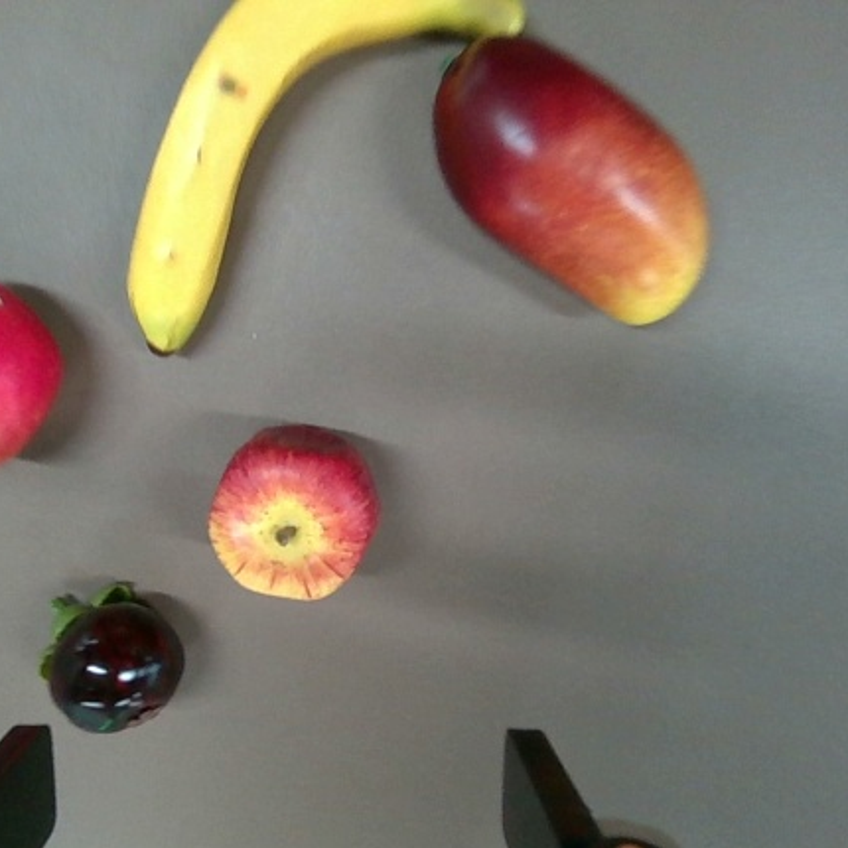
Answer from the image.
Operator: gripper pushed 9 cm where it points... still short of the small dark fruit @ column 111, row 669? (yes/no)
Robot: yes
Operator: How far above or below the gripper's pointing line is the banana @ column 265, row 40 in the wrist camera image? Measure in cm.
Robot: up: 21.0 cm
Operator: What's the sideways correction so the jaws line up with the small dark fruit @ column 111, row 669? Measure in cm.
Robot: left: 8.3 cm
